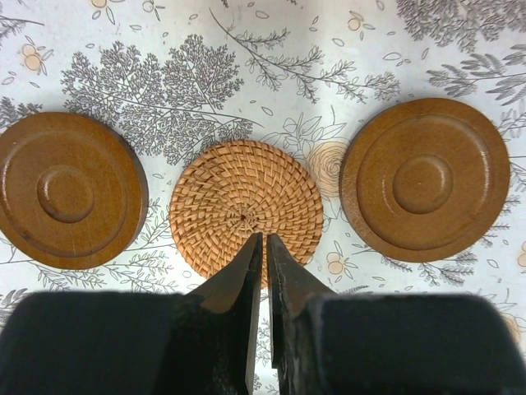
[INFO] tool tip to the dark round wooden coaster located at <424, 173> along axis: 3 inches.
[INFO] fingertip-to-dark round wooden coaster located at <424, 173> lateral offset: Right: 4 inches.
[INFO] fingertip distance (the woven coaster located at <245, 188>): 3 inches.
